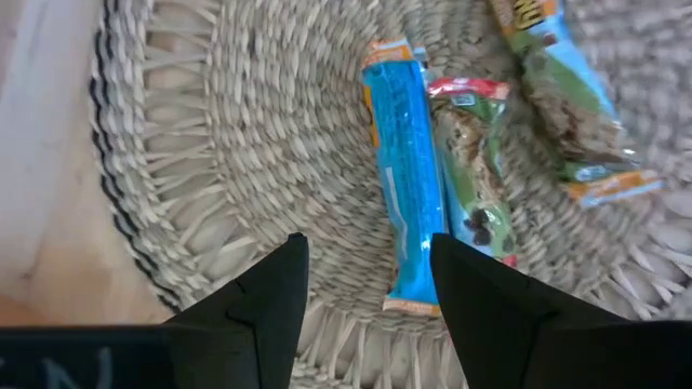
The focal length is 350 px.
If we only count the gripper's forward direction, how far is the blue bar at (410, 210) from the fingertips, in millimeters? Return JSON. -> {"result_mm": 50}
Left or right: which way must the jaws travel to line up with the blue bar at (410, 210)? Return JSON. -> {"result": "right"}
